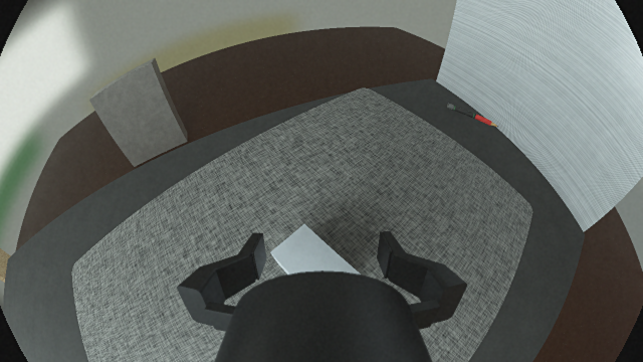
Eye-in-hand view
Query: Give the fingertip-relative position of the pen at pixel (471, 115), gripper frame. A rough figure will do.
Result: 0.32 m right, 0.12 m up and 0.26 m forward
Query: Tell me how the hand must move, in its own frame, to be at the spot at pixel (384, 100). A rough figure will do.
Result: 0.12 m right, 0.13 m up and 0.28 m forward
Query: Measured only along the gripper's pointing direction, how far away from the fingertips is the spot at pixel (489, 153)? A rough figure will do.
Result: approximately 0.18 m
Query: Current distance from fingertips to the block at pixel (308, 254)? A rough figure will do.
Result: approximately 0.04 m
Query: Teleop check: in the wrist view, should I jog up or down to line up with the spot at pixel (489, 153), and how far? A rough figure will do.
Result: 0.05 m up
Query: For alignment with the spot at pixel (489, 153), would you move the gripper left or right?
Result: right
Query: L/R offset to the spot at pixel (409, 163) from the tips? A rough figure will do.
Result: 0.12 m right
